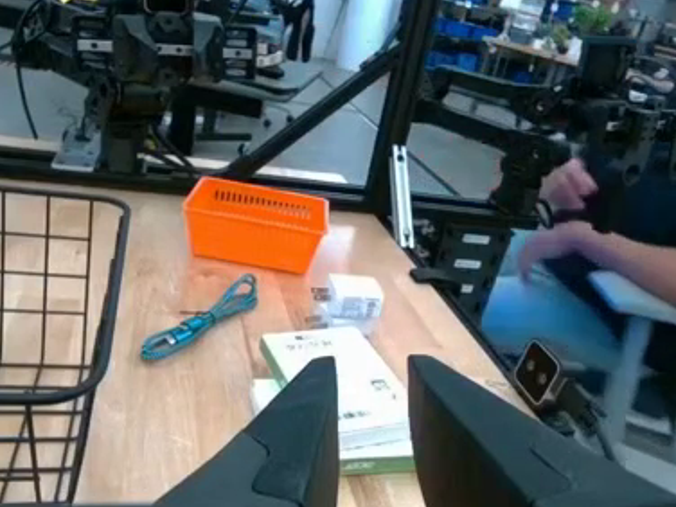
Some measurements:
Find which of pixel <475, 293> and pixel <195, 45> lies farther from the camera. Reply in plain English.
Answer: Pixel <475, 293> is further.
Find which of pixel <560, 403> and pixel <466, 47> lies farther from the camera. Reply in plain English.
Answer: Pixel <466, 47> is further.
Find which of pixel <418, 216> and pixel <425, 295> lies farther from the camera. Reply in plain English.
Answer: Pixel <418, 216> is further.
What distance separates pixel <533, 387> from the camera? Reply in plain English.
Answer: Depth: 0.494 metres.
